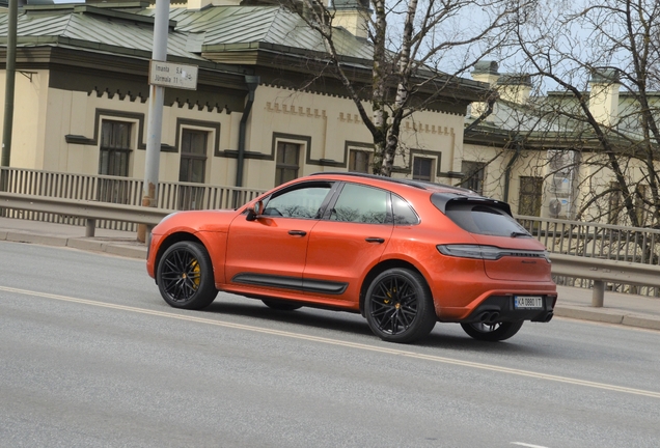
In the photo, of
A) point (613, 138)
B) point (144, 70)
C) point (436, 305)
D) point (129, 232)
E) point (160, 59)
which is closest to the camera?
point (436, 305)

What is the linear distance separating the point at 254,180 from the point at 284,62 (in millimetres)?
3281

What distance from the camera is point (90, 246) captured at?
19.8 meters

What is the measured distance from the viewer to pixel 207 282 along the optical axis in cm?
1149

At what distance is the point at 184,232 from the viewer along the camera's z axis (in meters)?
11.8

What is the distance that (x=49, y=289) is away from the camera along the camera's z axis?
12516 mm

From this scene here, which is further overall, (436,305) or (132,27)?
(132,27)

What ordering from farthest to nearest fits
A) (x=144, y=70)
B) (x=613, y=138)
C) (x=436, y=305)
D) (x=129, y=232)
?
(x=613, y=138) → (x=144, y=70) → (x=129, y=232) → (x=436, y=305)

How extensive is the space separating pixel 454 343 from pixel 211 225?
9.02 ft

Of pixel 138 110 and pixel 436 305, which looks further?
pixel 138 110

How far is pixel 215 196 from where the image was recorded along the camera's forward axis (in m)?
21.8

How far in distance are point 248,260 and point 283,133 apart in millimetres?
20179

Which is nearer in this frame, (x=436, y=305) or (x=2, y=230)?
(x=436, y=305)

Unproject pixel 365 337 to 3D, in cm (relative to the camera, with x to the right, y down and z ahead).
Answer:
(34, 107, 1068)

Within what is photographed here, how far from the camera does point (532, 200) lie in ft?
132

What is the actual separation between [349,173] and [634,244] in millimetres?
7214

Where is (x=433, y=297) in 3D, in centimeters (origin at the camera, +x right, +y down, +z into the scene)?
(92, 65, 1015)

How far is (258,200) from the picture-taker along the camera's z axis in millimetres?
11414

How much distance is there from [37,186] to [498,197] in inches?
888

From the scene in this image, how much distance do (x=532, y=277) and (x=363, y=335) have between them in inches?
66.5

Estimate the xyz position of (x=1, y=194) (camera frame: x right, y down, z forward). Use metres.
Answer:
(-6.39, -0.58, 22.06)

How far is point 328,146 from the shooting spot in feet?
106

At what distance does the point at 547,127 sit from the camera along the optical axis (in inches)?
953
